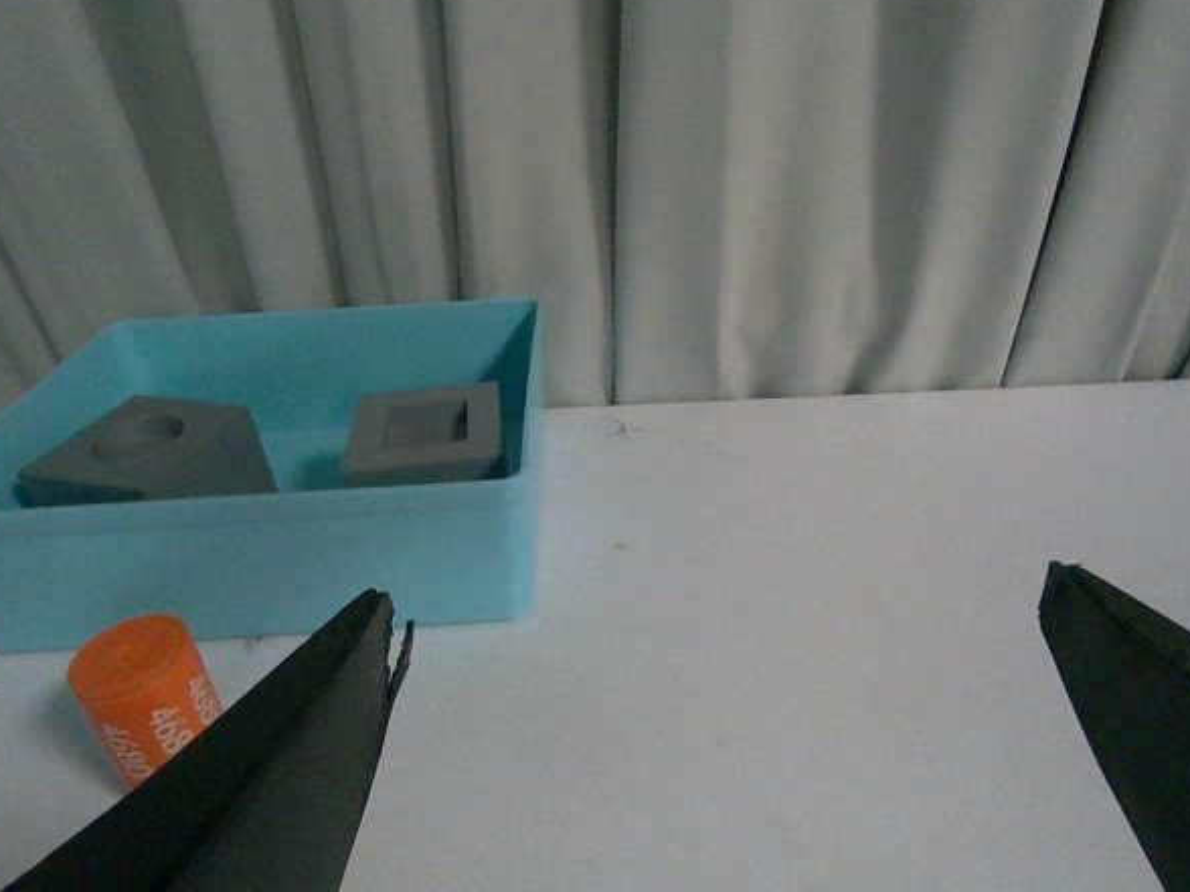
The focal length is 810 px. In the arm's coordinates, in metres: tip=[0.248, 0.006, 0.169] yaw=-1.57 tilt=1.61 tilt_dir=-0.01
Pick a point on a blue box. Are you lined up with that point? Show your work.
Blue box: at (77, 577)
Where the gripper would land, going straight down: below the picture
Error right in the picture ≈ -0.300 m
Error up in the picture ≈ 0.254 m
Picture right, in the arm's axes = (cos(yaw), sin(yaw)) = (cos(-1.57), sin(-1.57)) = (0.001, -1.000)
Picture up, in the arm's axes = (-sin(yaw), cos(yaw)) = (1.000, 0.001)
Move = error right * picture right + error up * picture up = -0.300 * (0.001, -1.000) + 0.254 * (1.000, 0.001) = (0.254, 0.300) m
Goal = tip + move = (0.248, 0.006) + (0.254, 0.300) = (0.502, 0.306) m
Distance to move = sqrt(0.254^2 + 0.300^2) = 0.393 m
Lined up (within 0.02 m)? 0.393 >= 0.02, so no
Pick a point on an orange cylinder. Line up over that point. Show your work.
Orange cylinder: at (140, 680)
Where the gripper would land, going straight down: below the picture
Error right in the picture ≈ -0.208 m
Error up in the picture ≈ 0.159 m
Picture right, in the arm's axes = (cos(yaw), sin(yaw)) = (cos(-1.57), sin(-1.57)) = (0.001, -1.000)
Picture up, in the arm's axes = (-sin(yaw), cos(yaw)) = (1.000, 0.001)
Move = error right * picture right + error up * picture up = -0.208 * (0.001, -1.000) + 0.159 * (1.000, 0.001) = (0.159, 0.208) m
Goal = tip + move = (0.248, 0.006) + (0.159, 0.208) = (0.407, 0.214) m
Distance to move = sqrt(0.159^2 + 0.208^2) = 0.262 m
Already lined up (within 0.02 m)? 0.262 >= 0.02, so no
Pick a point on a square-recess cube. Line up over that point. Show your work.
Square-recess cube: at (409, 435)
Where the gripper would land, going straight down: below the picture
Error right in the picture ≈ -0.139 m
Error up in the picture ≈ 0.344 m
Picture right, in the arm's axes = (cos(yaw), sin(yaw)) = (cos(-1.57), sin(-1.57)) = (0.001, -1.000)
Picture up, in the arm's axes = (-sin(yaw), cos(yaw)) = (1.000, 0.001)
Move = error right * picture right + error up * picture up = -0.139 * (0.001, -1.000) + 0.344 * (1.000, 0.001) = (0.344, 0.139) m
Goal = tip + move = (0.248, 0.006) + (0.344, 0.139) = (0.592, 0.145) m
Distance to move = sqrt(0.344^2 + 0.139^2) = 0.371 m
Already lined up (within 0.02 m)? 0.371 >= 0.02, so no
